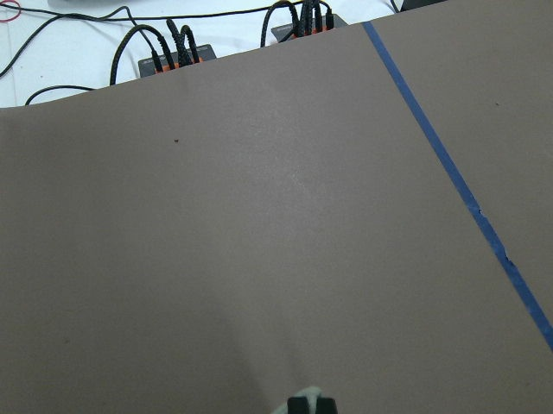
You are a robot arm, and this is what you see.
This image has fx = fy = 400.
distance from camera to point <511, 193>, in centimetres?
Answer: Approx. 33.3 centimetres.
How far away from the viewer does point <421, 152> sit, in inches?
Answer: Approx. 13.7 inches.
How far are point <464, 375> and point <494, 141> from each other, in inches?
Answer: Approx. 8.0 inches.
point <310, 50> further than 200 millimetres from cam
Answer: Yep.
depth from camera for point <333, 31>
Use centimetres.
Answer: Approx. 40.3 centimetres.
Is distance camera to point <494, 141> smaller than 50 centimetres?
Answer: Yep.
